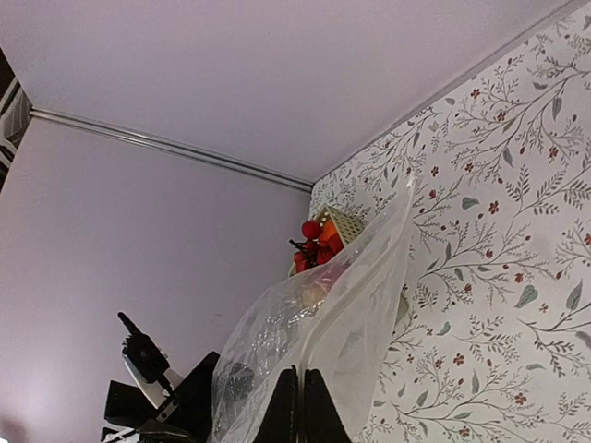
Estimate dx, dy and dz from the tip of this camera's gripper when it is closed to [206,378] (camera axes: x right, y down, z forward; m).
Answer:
(-0.106, 0.130, 0.227)

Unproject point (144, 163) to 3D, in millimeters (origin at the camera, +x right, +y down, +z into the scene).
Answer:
(-442, -163, 830)

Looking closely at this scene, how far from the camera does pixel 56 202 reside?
2.291ft

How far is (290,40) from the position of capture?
1.540 ft

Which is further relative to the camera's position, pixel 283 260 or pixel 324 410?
pixel 283 260

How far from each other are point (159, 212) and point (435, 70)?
0.75 meters

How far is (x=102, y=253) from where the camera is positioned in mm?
728

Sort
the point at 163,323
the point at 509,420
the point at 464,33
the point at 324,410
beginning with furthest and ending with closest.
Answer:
the point at 163,323
the point at 464,33
the point at 509,420
the point at 324,410

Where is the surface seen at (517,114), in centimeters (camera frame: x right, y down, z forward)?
(29.5, -14.1, 33.3)

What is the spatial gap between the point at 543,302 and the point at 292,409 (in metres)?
0.33

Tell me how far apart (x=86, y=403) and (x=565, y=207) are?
104.9 centimetres

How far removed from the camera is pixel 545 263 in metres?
0.27

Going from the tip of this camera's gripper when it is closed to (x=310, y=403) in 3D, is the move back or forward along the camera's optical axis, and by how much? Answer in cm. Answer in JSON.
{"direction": "back", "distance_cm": 2.2}

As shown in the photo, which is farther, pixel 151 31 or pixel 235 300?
pixel 235 300

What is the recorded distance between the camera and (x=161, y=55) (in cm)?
52.7

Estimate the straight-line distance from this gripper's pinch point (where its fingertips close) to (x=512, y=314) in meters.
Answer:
0.32

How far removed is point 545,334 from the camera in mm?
242

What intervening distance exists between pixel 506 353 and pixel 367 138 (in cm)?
54.7

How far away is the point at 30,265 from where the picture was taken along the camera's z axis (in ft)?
2.07

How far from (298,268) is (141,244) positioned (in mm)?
449

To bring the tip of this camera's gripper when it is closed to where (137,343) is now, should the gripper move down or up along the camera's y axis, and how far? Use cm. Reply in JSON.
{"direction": "down", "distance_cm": 7.9}

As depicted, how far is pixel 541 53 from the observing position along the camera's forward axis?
0.29 meters

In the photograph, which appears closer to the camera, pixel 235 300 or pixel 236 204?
pixel 235 300

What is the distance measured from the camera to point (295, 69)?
538 millimetres

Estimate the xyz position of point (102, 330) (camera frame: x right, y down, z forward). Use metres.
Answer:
(-0.509, 0.290, 0.682)

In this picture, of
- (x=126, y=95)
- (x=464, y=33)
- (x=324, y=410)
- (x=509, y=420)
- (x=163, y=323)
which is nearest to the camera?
(x=324, y=410)

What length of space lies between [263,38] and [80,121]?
661mm
